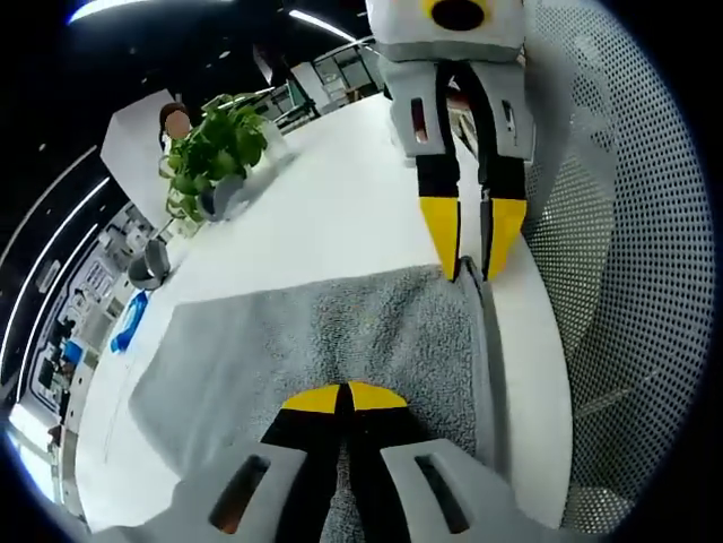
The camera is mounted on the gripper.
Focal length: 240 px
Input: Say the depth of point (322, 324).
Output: About 151mm from the camera.
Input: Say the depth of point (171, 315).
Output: About 314mm from the camera.
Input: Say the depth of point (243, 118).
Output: About 537mm from the camera.
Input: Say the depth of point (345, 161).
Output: About 398mm from the camera.
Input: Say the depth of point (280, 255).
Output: About 261mm from the camera.
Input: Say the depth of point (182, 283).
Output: About 381mm from the camera.
